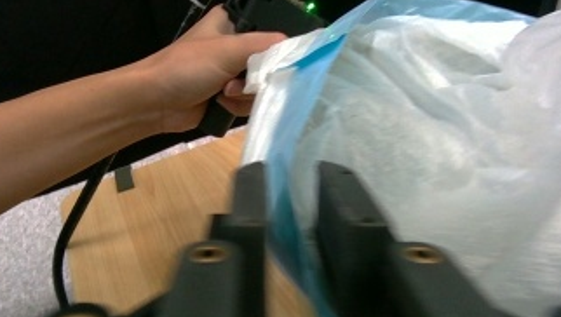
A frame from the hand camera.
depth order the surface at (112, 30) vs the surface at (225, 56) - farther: the surface at (112, 30)
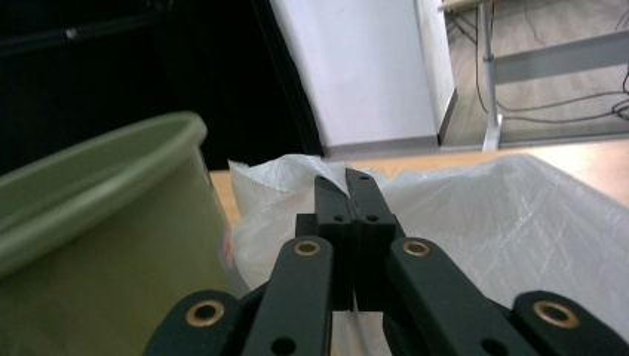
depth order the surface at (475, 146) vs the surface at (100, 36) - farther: the surface at (475, 146)
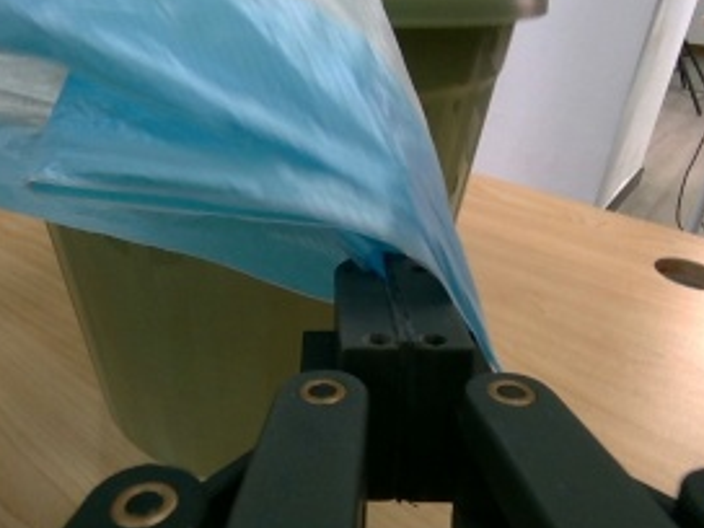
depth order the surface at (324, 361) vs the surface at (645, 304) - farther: the surface at (645, 304)
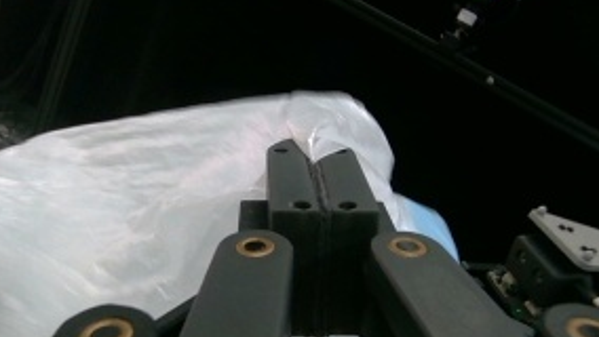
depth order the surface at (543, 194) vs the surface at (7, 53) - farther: the surface at (7, 53)
